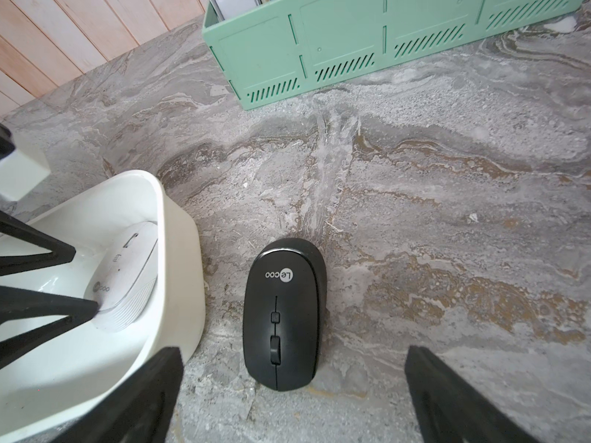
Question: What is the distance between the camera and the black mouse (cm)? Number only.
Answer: 17.0

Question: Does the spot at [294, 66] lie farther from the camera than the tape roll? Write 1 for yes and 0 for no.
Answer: Not in frame

